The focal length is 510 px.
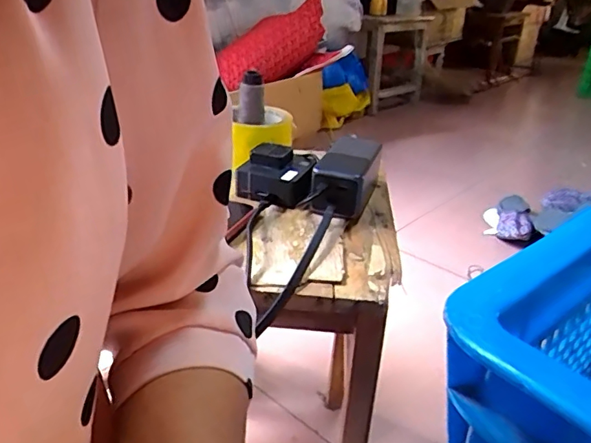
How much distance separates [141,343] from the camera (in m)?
0.248

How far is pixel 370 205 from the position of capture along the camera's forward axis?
1.863 ft

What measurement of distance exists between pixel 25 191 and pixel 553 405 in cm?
19.2

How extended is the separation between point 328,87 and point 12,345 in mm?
2281

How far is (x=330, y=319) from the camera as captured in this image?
1.394 ft

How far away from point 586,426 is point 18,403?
0.608ft

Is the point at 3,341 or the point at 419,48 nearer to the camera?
the point at 3,341

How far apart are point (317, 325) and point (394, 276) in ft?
0.257

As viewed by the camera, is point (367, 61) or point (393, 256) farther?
point (367, 61)

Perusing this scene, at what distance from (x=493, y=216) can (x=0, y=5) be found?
1.483 meters

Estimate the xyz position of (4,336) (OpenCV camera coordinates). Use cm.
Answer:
(-7.8, 3.1, 13.7)

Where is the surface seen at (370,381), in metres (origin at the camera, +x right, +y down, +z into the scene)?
(0.070, 0.149, 0.477)

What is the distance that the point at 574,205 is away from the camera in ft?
4.546

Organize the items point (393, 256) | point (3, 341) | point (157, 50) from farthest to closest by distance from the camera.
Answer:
point (393, 256) > point (157, 50) > point (3, 341)

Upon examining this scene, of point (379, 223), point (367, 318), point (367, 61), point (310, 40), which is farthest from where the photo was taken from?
point (367, 61)

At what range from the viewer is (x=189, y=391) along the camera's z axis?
0.693ft

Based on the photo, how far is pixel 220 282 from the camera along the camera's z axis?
0.278 metres

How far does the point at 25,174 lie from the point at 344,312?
31.5 cm

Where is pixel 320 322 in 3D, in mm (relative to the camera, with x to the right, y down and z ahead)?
(21, 84, 428)

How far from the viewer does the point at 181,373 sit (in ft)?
0.728

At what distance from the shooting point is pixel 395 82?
2.733m

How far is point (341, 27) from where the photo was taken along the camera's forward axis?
7.294 feet

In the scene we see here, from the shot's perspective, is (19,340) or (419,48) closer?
(19,340)
